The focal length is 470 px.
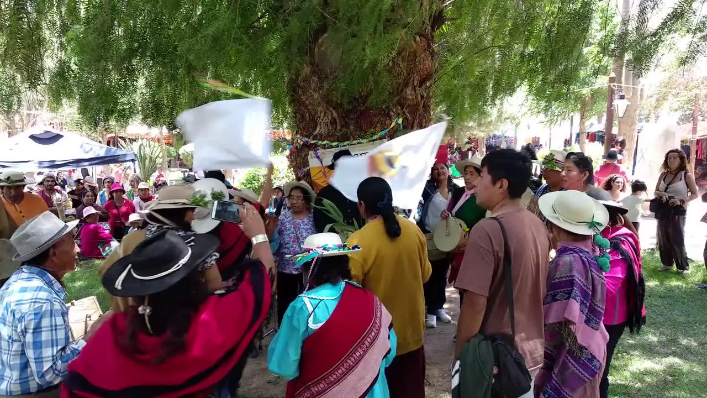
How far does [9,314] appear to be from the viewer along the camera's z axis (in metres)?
2.20

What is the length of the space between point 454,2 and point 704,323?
4826 millimetres

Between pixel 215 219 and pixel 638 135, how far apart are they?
22.0m

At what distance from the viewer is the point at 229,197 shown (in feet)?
13.6

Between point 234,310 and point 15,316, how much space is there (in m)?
1.15

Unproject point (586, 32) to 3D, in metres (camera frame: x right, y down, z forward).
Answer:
(1.67, -1.19, 3.38)

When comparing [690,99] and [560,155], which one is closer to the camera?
[560,155]

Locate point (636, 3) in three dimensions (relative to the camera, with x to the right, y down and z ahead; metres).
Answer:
(1.89, -1.31, 3.13)

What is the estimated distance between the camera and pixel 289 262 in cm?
503

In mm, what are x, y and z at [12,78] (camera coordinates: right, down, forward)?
(-2441, -860, 3359)

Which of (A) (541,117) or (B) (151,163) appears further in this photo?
(B) (151,163)

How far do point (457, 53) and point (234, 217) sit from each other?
3.17 m

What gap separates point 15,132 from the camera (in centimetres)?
3469

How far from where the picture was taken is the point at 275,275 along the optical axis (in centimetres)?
268

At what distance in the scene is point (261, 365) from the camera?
16.0ft

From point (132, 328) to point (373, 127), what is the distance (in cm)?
311

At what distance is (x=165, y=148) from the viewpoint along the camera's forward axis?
28797mm

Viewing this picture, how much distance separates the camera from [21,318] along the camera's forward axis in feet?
7.16

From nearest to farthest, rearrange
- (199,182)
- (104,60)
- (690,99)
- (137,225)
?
(104,60) < (199,182) < (137,225) < (690,99)

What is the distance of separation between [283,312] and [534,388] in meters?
2.99

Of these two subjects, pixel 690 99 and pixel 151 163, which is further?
pixel 690 99

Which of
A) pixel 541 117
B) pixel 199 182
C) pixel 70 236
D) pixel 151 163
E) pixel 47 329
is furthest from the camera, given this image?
pixel 151 163

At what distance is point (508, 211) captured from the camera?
8.30 ft
